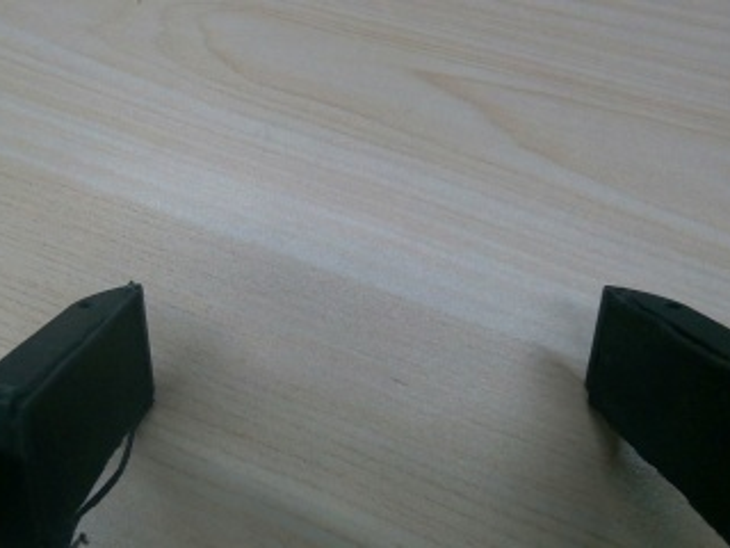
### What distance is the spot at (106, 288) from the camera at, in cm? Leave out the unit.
10.6

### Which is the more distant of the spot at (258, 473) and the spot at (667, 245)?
spot at (667, 245)

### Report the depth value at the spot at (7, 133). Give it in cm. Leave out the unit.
12.4

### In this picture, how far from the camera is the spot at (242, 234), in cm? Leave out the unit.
11.5

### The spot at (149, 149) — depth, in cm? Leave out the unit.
12.5

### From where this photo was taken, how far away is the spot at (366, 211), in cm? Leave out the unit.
12.0

